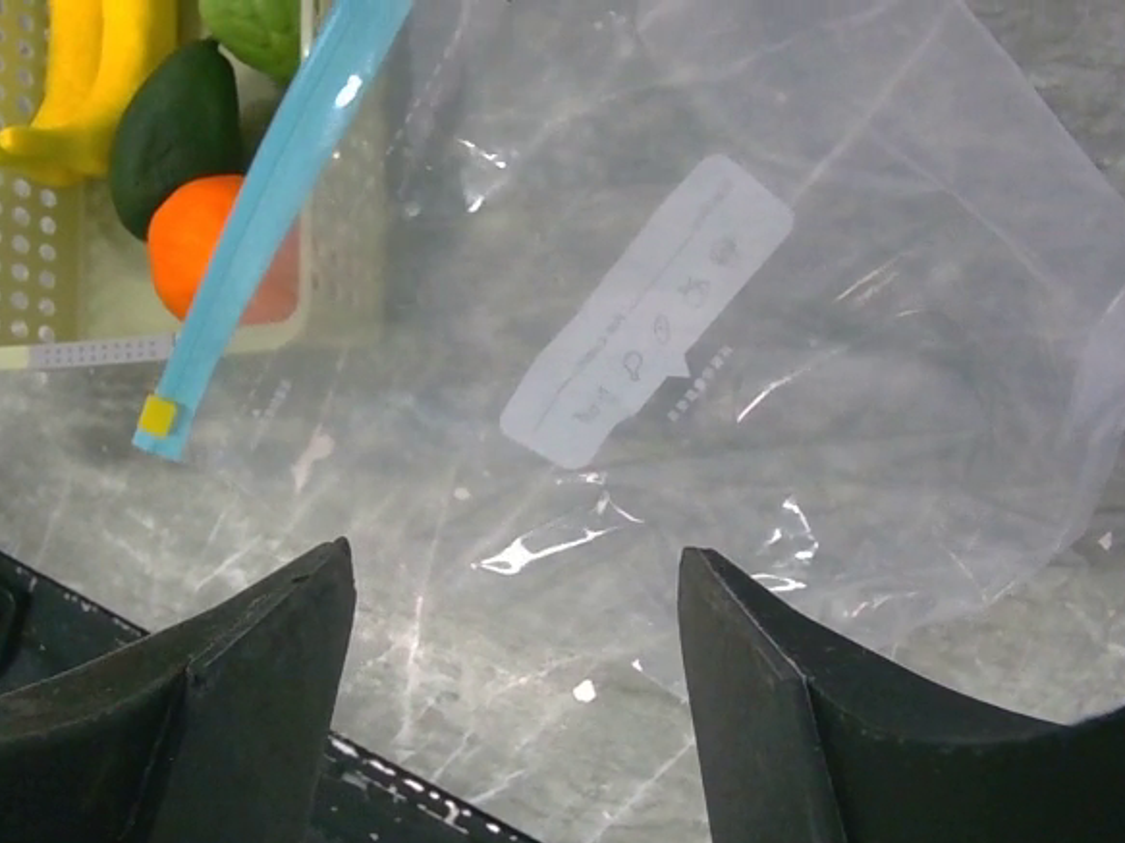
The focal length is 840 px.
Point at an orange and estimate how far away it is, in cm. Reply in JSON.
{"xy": [188, 220], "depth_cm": 36.2}
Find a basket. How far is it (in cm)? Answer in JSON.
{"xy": [41, 299], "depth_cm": 44.3}
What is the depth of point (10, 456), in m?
0.480
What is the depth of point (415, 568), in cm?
40.2
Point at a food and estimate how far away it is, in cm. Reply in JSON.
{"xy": [176, 143], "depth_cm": 38.7}
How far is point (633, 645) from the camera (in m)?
0.370
